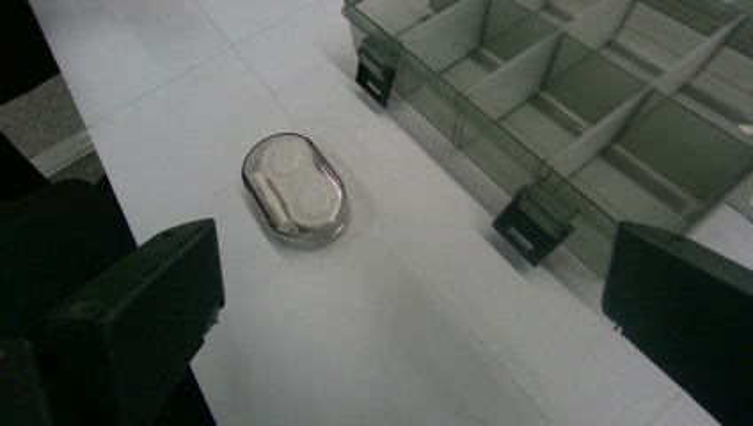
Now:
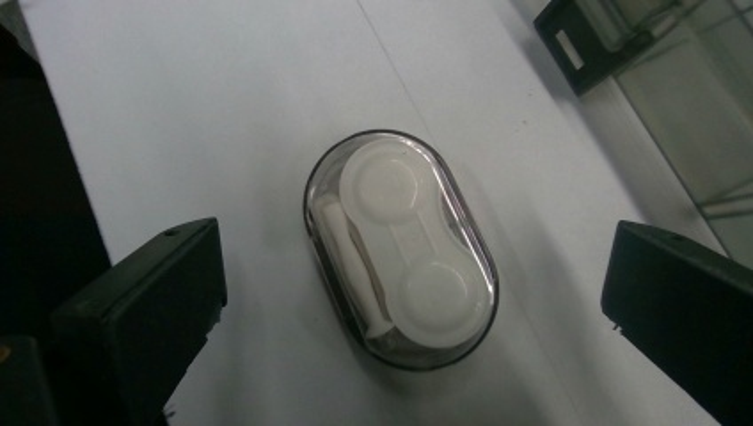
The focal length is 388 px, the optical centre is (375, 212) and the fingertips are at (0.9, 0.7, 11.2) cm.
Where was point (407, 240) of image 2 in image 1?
[297, 180]
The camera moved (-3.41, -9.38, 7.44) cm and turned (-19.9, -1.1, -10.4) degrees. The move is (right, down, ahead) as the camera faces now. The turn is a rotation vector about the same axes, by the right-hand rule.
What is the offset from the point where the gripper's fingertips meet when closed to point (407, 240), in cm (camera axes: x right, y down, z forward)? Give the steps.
In image 1: (297, 180)
Lens distortion: small
Corrected for the turn = (297, 180) rotated by (19.9, 1.1, 10.4) degrees = (318, 20)
Shift in y = 20 − 240 = -220 px
Pixels from centre = 20 − 212 = -192 px
Depth = (focal length × move down − pixels from centre × move ahead) ÷ shift = (388 × (-9.38) − (-192) × 7.44) ÷ (-220) = (-3639.44 − (-1428.48)) ÷ (-220) = -2210.96 ÷ (-220) = 10.0 cm
Right of the camera = (x − centre x) × depth ÷ focal length = (407 − 375) × 10.0 ÷ 388 = 0.8 cm
Down from the camera = (y − centre y) × depth ÷ focal length = (240 − 212) × 10.0 ÷ 388 = 0.7 cm
From the fingertips = (right, down, depth) − fingertips = (0.8, 0.7, 10.0) − (0.9, 0.7, 11.2) = (-0.1, 0.0, -1.2) cm
Is that point where the fingertips would close? yes
